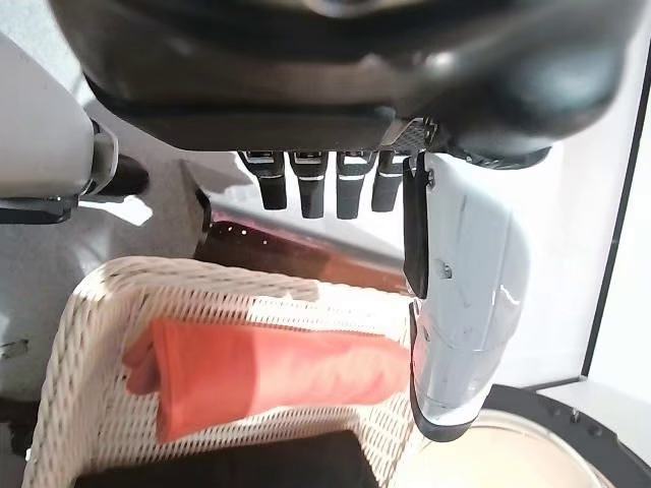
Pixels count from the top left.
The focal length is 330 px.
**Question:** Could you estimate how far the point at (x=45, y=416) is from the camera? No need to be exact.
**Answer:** 170 mm.

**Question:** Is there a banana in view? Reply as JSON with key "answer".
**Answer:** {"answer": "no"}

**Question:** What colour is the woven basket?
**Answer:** White or cream

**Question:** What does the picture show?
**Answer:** A dark and white robot hand hovers over a woven basket holding a rolled or folded cloth and a dark object.

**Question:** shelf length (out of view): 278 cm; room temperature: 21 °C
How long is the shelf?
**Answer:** The shelf is 278 cm long.

